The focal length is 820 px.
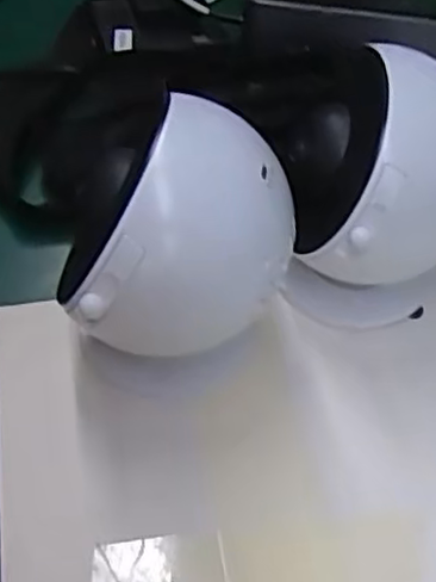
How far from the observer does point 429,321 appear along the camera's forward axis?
0.410 metres

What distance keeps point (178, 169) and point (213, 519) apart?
14.2cm

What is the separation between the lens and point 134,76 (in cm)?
48.7

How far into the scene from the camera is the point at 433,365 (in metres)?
0.393

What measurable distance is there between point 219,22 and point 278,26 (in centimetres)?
3.8

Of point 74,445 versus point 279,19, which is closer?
point 74,445

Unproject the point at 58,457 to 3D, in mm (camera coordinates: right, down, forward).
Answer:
(-69, 72, 364)

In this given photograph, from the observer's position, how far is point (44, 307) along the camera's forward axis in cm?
40.7

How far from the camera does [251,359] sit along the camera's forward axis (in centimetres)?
38.0

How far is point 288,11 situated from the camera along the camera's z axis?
493 mm

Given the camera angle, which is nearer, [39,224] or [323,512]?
[323,512]

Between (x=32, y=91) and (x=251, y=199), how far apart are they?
243 mm

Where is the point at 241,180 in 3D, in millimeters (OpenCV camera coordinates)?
(9, -43, 319)

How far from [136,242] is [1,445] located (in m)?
0.125

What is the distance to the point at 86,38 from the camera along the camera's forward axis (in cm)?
52.1

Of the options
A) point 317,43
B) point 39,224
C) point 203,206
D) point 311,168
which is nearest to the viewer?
point 203,206

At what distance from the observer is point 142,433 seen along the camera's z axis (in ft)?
1.206

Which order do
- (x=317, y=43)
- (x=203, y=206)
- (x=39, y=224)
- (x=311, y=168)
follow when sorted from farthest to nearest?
(x=317, y=43), (x=39, y=224), (x=311, y=168), (x=203, y=206)

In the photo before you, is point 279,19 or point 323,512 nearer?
point 323,512

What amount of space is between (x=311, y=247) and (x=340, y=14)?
200 millimetres

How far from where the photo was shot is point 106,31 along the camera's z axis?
50.4 centimetres

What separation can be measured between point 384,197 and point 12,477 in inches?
7.77

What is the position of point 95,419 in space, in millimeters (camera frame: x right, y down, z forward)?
(-55, 57, 374)
